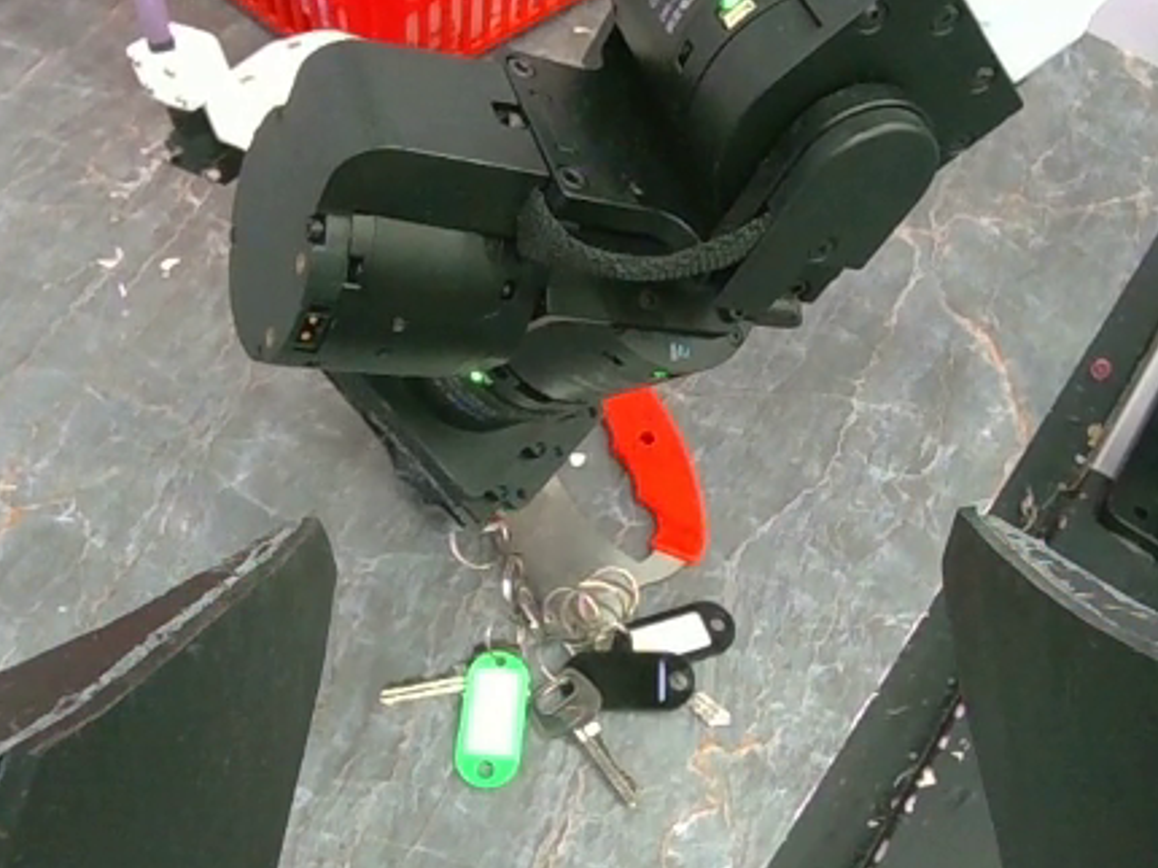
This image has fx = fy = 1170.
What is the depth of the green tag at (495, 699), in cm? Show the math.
Real size ≈ 4.7 cm
Edge pixels: (484, 788), (501, 652)
Apparent size = √((501 − 484)² + (788 − 652)²) = 137 px
Distance = focal length × real size / apparent size = 1170 × 4.7 / 137 = 40.1 cm
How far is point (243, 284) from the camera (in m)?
0.25
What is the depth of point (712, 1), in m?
0.23
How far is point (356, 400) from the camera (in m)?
0.36
